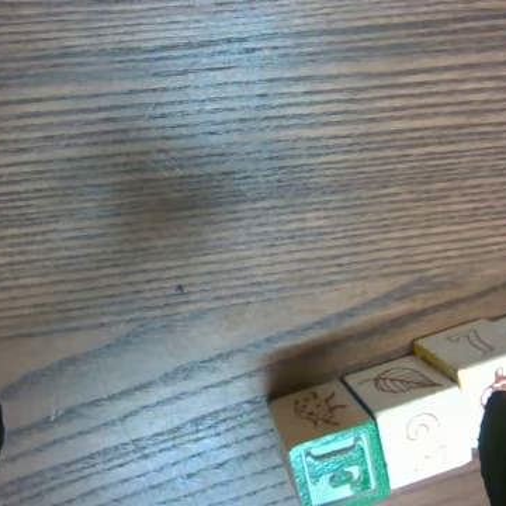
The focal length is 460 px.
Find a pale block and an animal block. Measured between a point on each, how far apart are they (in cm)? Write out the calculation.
Pale block: pixel (412, 399), depth ≈ 14.9 cm
Animal block: pixel (328, 435), depth ≈ 14.4 cm
Offset across the image ≈ 3.0 cm
Depth offset = 14.9 − 14.4 = 0.5 cm
Total distance = √(offset across the image² + depth offset²) = √(3.0² + 0.5²) = 3.0 cm
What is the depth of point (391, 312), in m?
0.172
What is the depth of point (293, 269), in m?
0.164
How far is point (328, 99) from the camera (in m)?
0.156
